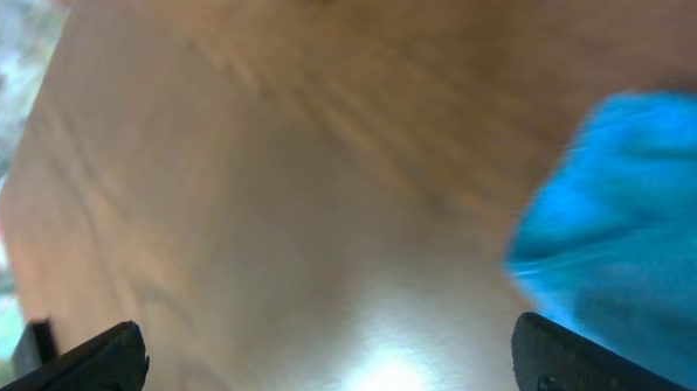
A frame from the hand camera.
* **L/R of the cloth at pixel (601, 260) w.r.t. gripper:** right
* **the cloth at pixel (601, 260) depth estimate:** 15 cm
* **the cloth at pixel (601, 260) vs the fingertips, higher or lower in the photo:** higher
